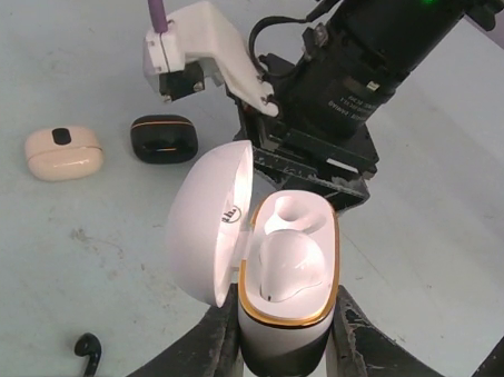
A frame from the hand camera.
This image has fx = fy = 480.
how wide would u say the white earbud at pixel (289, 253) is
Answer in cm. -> 1.4cm
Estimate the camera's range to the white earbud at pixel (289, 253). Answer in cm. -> 10.3cm
